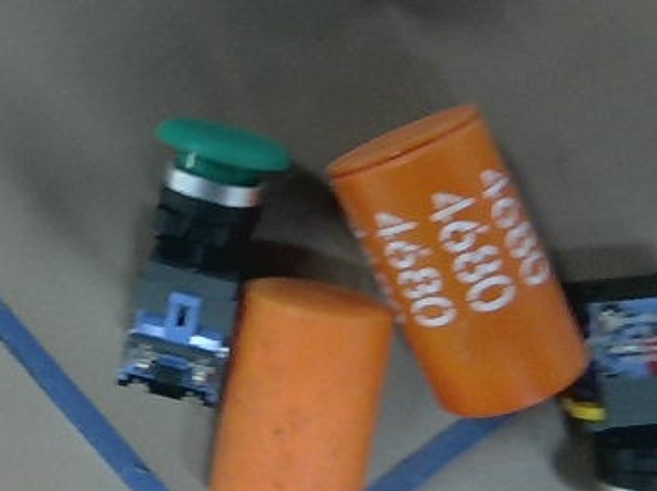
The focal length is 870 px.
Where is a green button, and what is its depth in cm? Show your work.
Pixel: (226, 155)
Opposite edges: (157, 135), (282, 170)
Size in the image = sqrt((282 - 157)^2 + (170 - 135)^2) = 130 px
Real size ≈ 3.6 cm
Distance from the camera = focal length * real size / size in the image = 870 * 3.6 / 130 = 24.1 cm
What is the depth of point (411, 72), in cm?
24.4
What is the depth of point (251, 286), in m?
0.246
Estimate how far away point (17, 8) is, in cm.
25.2
